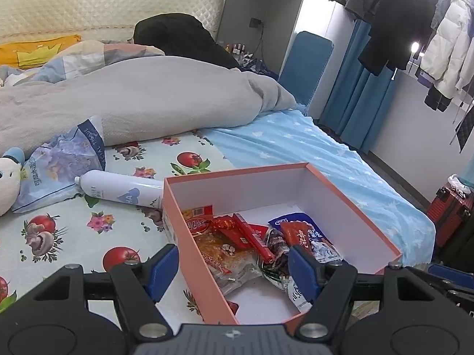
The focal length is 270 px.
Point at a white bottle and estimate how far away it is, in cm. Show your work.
Pixel: (119, 191)
Opposite edges: (117, 202), (121, 174)
Size in pixels = √((121 - 117)² + (202 - 174)²) = 28 px
Real size ≈ 5.7 cm
Distance = focal length × real size / size in pixels = 270 × 5.7 / 28 = 55.0 cm
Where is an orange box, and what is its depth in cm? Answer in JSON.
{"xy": [351, 209], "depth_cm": 52.0}
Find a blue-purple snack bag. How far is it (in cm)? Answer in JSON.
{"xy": [60, 162], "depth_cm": 50.7}
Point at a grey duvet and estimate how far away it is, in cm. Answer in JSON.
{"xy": [108, 104], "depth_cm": 70.5}
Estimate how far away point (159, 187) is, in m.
0.536
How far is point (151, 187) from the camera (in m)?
0.532
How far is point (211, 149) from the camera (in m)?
0.787
